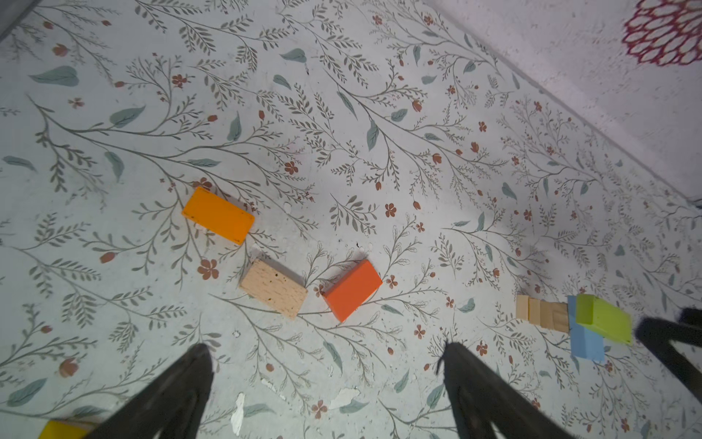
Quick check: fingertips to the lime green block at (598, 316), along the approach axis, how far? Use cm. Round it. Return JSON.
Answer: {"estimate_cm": 12}
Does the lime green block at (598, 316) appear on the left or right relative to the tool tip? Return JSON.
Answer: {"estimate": "right"}
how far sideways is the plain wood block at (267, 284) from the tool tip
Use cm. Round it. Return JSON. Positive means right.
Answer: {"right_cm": -6}
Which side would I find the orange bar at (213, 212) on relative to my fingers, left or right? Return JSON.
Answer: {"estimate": "left"}
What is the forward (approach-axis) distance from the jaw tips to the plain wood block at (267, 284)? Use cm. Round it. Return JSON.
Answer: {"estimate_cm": 12}
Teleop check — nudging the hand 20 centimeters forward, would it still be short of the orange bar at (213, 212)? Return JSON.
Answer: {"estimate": false}
